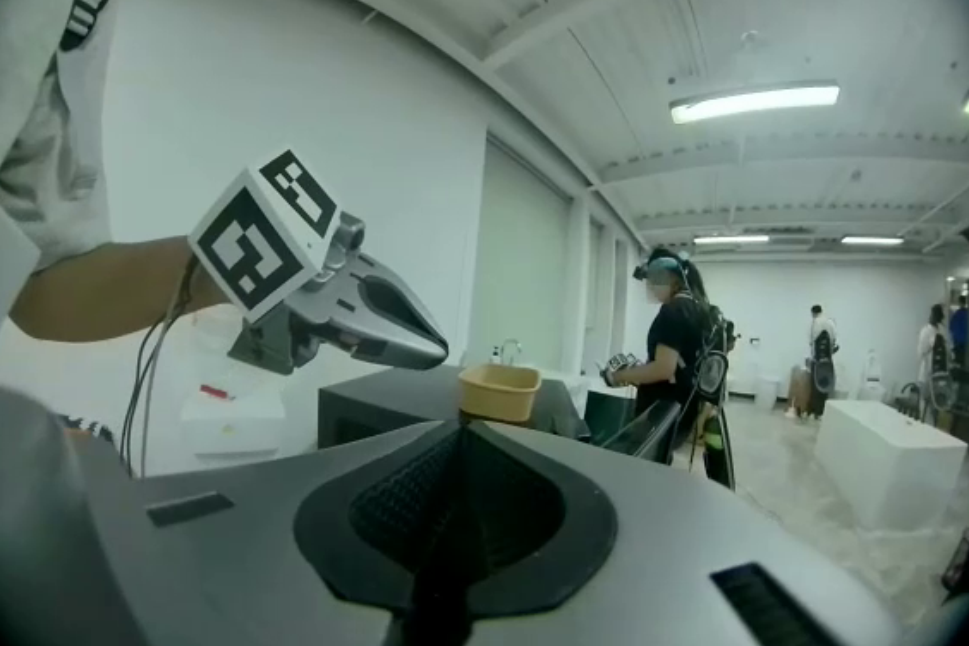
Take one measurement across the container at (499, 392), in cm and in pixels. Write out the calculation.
Actual size ≈ 9.5 cm
Edges: (461, 387), (534, 397)
Size in pixels = √((534 - 461)² + (397 - 387)²) = 74 px
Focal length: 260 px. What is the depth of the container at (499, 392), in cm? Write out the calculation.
Depth = focal length · actual size / size in pixels = 260 · 9.5 / 74 = 33.4 cm
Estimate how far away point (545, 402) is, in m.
0.383
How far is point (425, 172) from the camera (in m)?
1.262
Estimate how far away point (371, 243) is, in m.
1.095
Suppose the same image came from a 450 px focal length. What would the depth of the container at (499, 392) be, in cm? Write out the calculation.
Depth = focal length · actual size / size in pixels = 450 · 9.5 / 74 = 57.8 cm
